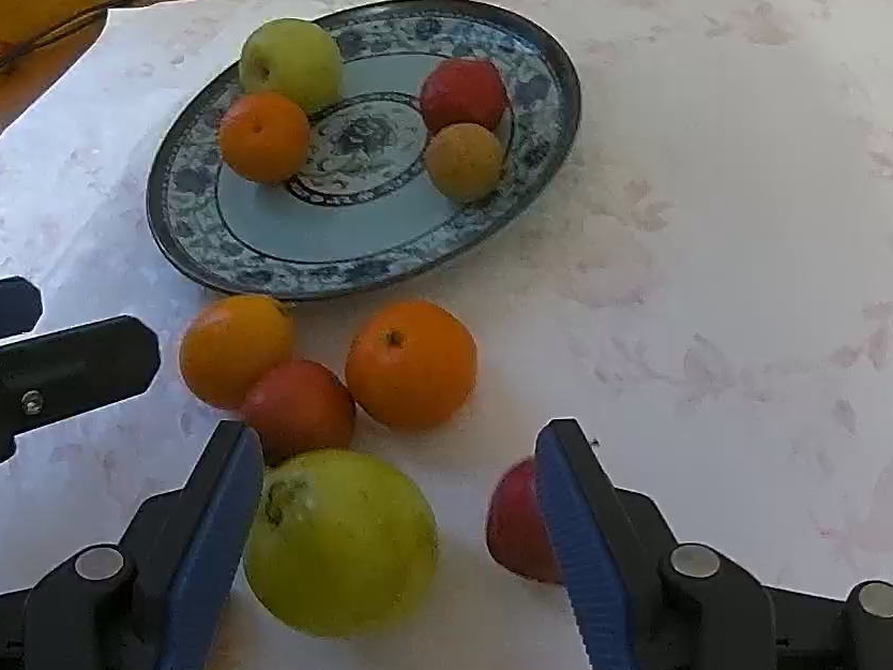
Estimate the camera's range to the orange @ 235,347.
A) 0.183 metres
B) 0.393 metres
A
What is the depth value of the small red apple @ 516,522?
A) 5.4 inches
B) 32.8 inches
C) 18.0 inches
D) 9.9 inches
A
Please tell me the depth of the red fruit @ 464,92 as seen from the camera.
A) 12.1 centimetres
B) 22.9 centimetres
B
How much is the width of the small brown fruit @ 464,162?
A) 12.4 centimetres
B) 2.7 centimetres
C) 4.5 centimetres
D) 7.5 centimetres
B
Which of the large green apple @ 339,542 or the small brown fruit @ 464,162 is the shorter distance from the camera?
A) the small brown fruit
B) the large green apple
B
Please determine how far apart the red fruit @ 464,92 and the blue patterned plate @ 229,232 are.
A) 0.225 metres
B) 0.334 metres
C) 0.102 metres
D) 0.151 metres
C
